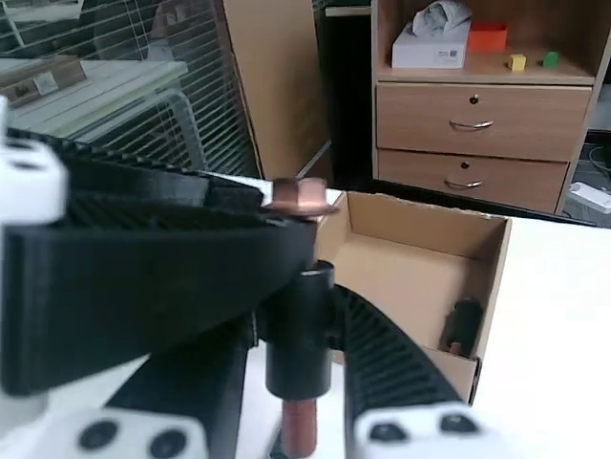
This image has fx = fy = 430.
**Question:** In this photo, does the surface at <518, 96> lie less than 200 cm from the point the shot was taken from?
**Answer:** yes

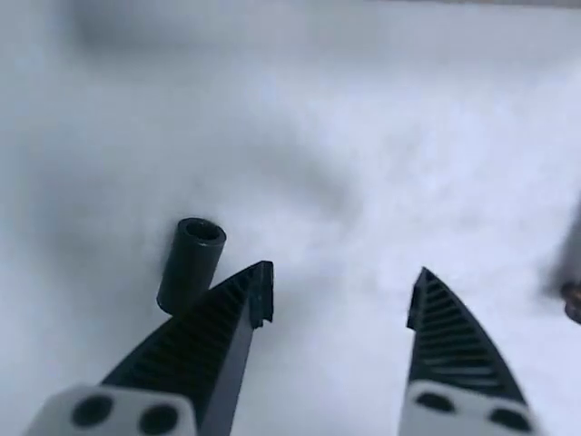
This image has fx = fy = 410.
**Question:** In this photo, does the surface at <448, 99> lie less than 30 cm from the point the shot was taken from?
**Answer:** yes

